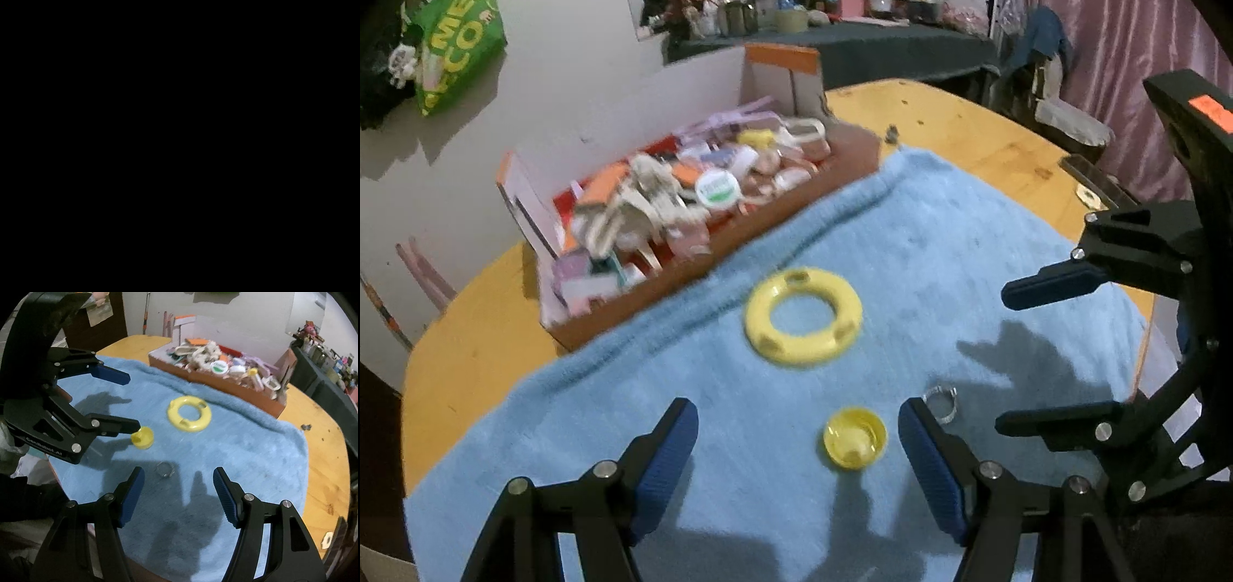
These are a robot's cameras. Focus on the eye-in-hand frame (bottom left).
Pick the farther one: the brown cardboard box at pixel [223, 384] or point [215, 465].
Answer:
I think the brown cardboard box at pixel [223, 384].
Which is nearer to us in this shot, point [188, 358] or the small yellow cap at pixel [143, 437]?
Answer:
Going with the small yellow cap at pixel [143, 437].
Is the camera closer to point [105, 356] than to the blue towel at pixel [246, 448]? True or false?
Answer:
False
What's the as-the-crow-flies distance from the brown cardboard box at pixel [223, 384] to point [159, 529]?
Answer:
Roughly 22.1 centimetres in a straight line.
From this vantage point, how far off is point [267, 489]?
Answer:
Depth: 14.7 centimetres.
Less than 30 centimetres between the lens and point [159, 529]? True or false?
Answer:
True
